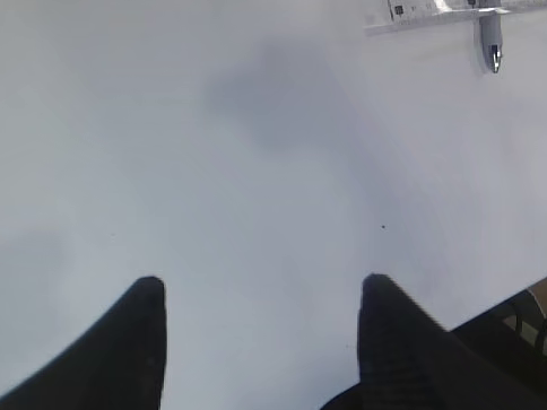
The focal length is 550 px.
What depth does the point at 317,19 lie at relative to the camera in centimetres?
34.0

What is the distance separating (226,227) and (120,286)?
67 mm

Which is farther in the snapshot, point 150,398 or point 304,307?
point 304,307

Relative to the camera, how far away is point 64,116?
0.315 meters

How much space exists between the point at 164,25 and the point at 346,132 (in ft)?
0.419

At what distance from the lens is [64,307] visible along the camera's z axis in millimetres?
305

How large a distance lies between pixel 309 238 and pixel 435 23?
0.517 ft

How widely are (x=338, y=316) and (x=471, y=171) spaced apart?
0.120 m

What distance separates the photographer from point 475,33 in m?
0.352

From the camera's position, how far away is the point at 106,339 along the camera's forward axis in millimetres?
91

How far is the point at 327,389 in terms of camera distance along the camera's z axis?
0.319 meters

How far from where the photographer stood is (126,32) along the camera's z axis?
325mm

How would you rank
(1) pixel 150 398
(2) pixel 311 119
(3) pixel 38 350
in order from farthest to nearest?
(2) pixel 311 119, (3) pixel 38 350, (1) pixel 150 398

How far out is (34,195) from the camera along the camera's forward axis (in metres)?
0.309

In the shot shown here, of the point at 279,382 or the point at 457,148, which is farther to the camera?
the point at 457,148

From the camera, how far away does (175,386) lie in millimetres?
308

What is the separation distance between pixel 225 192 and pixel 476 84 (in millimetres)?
170

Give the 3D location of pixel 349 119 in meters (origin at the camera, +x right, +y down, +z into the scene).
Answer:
(0.046, -0.052, 0.336)

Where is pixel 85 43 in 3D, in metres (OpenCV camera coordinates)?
(-0.111, -0.095, 0.321)

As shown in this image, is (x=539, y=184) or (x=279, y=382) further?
(x=539, y=184)

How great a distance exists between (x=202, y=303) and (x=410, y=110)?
0.170 meters

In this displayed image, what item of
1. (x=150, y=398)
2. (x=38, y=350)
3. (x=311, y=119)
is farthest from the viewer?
(x=311, y=119)

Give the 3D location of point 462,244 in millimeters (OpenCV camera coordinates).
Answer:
(112, 23, 337)
